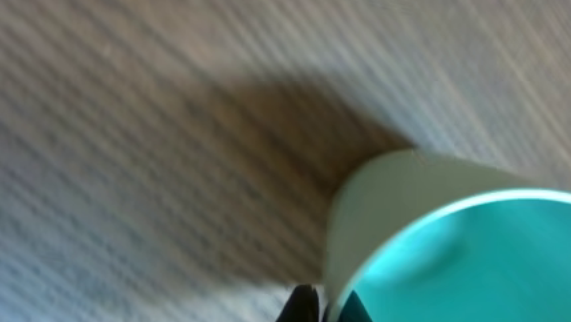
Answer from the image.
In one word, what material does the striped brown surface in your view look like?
Wood
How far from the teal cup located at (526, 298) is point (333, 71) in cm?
9.7
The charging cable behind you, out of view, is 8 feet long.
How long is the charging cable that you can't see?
8 feet
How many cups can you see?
Just one
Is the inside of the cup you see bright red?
No, the inside of the cup is teal.
